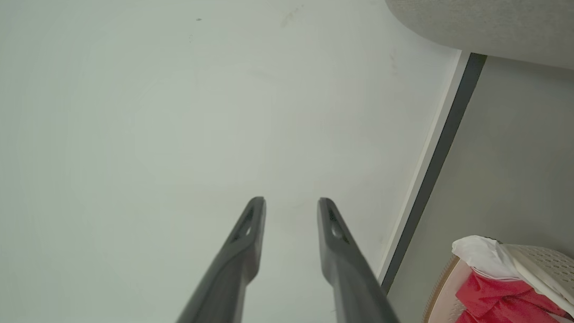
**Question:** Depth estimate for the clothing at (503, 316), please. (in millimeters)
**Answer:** I'd say 357 mm.

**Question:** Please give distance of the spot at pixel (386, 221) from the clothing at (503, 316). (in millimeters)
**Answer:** I'd say 370 mm.

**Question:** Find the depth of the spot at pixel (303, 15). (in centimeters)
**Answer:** It's roughly 48.1 cm from the lens.

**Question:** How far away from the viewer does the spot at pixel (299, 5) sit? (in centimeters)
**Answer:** Maybe 47.3 cm.

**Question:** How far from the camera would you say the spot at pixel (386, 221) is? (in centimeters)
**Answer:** Its depth is about 71.9 cm.

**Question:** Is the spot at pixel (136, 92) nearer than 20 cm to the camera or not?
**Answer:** No.

